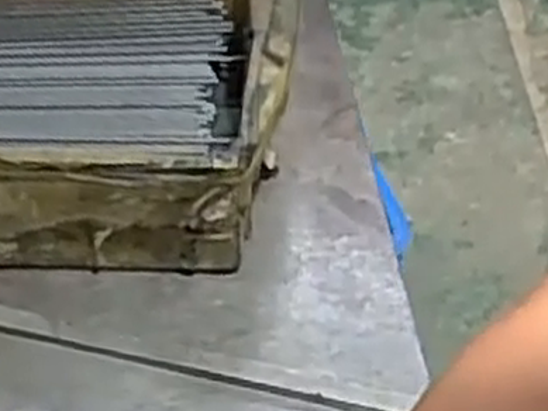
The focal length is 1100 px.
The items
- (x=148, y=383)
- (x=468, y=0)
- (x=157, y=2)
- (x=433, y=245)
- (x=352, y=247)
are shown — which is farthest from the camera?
(x=468, y=0)

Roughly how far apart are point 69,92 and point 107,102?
21 mm

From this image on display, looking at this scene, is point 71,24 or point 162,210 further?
point 71,24

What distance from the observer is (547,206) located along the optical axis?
4.739 ft

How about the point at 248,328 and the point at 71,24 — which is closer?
the point at 248,328

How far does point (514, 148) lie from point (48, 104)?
1114 millimetres

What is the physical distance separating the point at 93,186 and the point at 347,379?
12.9cm

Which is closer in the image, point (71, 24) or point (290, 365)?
point (290, 365)

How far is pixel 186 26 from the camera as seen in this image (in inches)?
21.70

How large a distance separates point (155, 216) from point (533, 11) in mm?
1412

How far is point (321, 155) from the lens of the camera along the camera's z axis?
54.2 cm

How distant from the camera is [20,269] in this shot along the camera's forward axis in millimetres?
487

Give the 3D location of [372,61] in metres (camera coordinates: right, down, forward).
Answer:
(0.145, -0.213, 1.633)

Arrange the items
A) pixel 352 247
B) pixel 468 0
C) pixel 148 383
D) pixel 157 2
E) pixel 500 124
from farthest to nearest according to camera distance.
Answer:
1. pixel 468 0
2. pixel 500 124
3. pixel 157 2
4. pixel 352 247
5. pixel 148 383

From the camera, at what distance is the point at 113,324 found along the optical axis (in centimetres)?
46.5

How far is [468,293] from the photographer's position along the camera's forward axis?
1.354m

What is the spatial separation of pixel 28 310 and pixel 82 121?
9.9 centimetres

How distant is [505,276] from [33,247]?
38.06 inches

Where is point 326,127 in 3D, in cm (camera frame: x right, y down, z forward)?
(2.6, -3.9, 55.5)

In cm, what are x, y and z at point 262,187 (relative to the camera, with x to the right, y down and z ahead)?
(-0.5, -0.8, 51.8)

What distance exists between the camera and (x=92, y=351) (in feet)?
1.508

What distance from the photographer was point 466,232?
55.61 inches

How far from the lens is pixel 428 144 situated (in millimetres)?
1537
